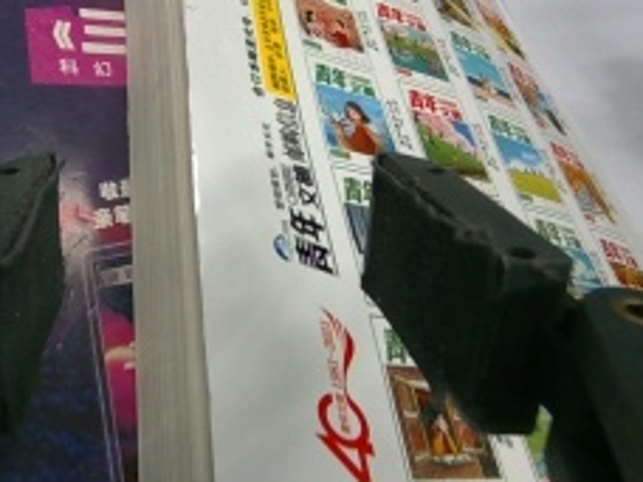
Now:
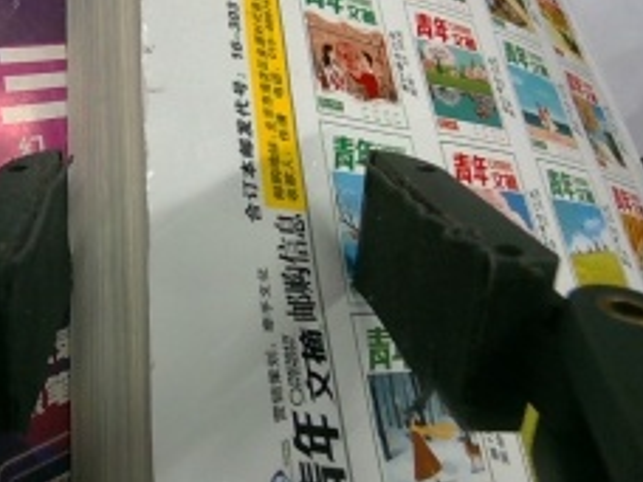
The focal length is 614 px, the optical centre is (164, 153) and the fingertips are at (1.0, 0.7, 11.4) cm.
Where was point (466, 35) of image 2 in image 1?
[417, 21]
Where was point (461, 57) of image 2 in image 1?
[413, 34]
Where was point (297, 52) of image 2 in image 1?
[287, 10]
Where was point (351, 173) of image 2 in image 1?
[328, 87]
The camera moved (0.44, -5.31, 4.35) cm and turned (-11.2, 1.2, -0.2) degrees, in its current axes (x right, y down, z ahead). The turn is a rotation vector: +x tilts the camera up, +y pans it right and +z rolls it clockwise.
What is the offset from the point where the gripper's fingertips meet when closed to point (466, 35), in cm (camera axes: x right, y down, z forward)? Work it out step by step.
Same point in image 1: (417, 21)
Lens distortion: small
Without the rotation = (417, 21) rotated by (11.2, -1.2, 0.2) degrees = (418, -109)
Disparity in y = -109 - 35 = -144 px
Pixels from centre = -109 - 153 = -262 px
Depth = (focal length * move down - pixels from centre * move ahead) / disparity = (614 * (-5.31) - (-262) * 4.35) / (-144) = (-3260.34 - (-1139.7)) / (-144) = -2120.64 / (-144) = 14.7 cm
Right of the camera = (x - centre x) * depth / focal length = (466 - 164) * 14.7 / 614 = 7.2 cm
Down from the camera = (y - centre y) * depth / focal length = (35 - 153) * 14.7 / 614 = -2.8 cm
From the fingertips = (right, down, depth) - fingertips = (7.2, -2.8, 14.7) - (1.0, 0.7, 11.4) = (6.2, -3.5, 3.3) cm
If I closed now, would that point be between the fingertips? no
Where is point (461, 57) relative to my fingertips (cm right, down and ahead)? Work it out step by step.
Same point in image 1: (413, 34)
Lens distortion: small
Without the rotation = (413, 34) rotated by (11.2, -1.2, 0.2) degrees = (413, -95)
Disparity in y = -95 - 57 = -152 px
Pixels from centre = -95 - 153 = -248 px
Depth = (focal length * move down - pixels from centre * move ahead) / disparity = (614 * (-5.31) - (-248) * 4.35) / (-152) = (-3260.34 - (-1078.8)) / (-152) = -2181.54 / (-152) = 14.4 cm
Right of the camera = (x - centre x) * depth / focal length = (461 - 164) * 14.4 / 614 = 7.0 cm
Down from the camera = (y - centre y) * depth / focal length = (57 - 153) * 14.4 / 614 = -2.3 cm
From the fingertips = (right, down, depth) - fingertips = (7.0, -2.3, 14.4) - (1.0, 0.7, 11.4) = (6.0, -3.0, 3.0) cm
If I closed now, would that point be between the fingertips? no
